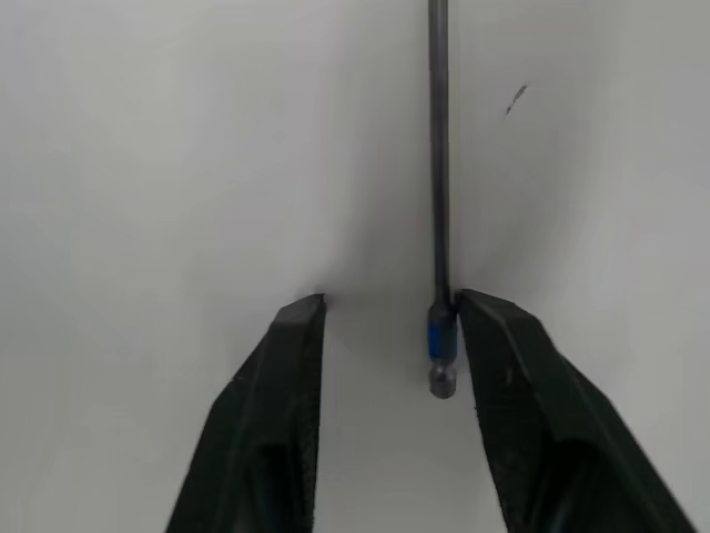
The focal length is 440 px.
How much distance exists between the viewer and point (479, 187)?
0.092m

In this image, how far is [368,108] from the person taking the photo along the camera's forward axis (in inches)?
3.34

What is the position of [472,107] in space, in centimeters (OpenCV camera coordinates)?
(2.3, -3.2, 8.6)

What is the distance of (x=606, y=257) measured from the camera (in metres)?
0.100

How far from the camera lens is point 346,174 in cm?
9.0

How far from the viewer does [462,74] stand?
8.3 cm

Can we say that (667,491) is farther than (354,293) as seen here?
No

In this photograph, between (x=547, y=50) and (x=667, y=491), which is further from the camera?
(x=547, y=50)

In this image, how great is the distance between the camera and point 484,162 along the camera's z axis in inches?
3.56

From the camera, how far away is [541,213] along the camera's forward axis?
0.095 metres

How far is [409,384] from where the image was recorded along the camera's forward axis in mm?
108

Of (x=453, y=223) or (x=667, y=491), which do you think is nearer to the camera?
(x=667, y=491)

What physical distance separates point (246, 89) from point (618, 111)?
7.4 centimetres

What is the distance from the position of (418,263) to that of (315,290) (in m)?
0.024

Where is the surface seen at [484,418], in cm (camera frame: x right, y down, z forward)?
(2.4, 2.7, 8.1)

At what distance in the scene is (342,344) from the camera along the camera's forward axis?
0.106m

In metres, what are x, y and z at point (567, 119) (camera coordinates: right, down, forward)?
(0.043, -0.030, 0.088)

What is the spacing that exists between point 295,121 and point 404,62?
2.4 centimetres

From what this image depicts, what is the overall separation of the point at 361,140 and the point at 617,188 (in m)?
0.056

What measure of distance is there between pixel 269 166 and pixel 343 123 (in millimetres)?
17

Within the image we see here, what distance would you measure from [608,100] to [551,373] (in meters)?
0.058
